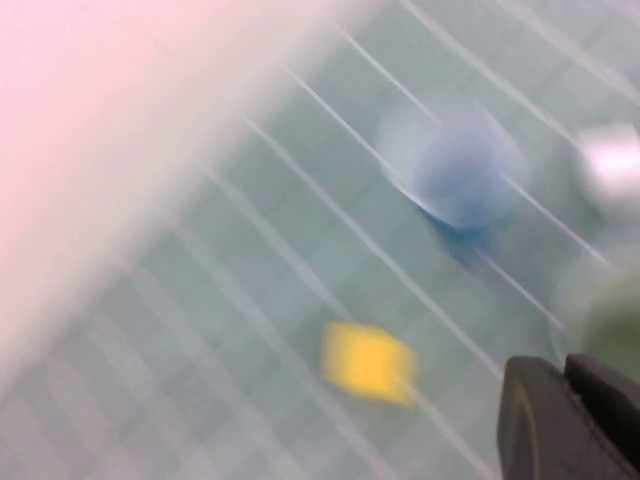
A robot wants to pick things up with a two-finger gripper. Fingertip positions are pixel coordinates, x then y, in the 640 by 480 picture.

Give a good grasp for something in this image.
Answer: [[394, 191], [514, 167]]

